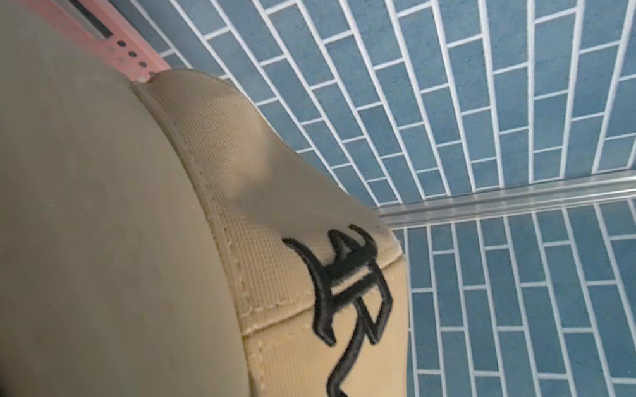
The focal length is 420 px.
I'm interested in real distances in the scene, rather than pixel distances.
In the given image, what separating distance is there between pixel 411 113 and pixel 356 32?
0.520 feet

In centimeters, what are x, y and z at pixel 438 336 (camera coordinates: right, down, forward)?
(18.0, 20.4, 72.3)

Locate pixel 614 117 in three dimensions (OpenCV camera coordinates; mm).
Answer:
(357, -97, 596)

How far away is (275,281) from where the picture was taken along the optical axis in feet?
0.328

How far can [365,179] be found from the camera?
743 millimetres

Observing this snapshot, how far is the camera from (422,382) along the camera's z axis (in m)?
0.705

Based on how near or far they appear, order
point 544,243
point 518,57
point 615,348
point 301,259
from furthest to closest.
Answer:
point 544,243
point 615,348
point 518,57
point 301,259

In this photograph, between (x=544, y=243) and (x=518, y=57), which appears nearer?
(x=518, y=57)

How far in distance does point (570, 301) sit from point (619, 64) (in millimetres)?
321

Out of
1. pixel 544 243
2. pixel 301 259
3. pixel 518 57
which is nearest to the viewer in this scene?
pixel 301 259

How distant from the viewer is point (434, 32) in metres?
0.476

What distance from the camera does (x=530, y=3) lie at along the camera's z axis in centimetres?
44.7

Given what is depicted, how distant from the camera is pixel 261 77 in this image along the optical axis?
1.742 ft

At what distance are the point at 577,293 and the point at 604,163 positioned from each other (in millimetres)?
178

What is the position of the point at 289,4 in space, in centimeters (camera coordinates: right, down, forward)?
(-3.4, -18.9, 43.8)

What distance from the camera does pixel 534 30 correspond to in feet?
1.560

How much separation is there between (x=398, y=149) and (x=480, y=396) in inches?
13.92

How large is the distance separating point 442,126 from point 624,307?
334mm

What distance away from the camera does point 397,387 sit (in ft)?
0.431

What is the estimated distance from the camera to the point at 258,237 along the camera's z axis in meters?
0.103

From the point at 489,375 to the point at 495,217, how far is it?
23.1 cm

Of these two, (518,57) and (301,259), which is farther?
(518,57)
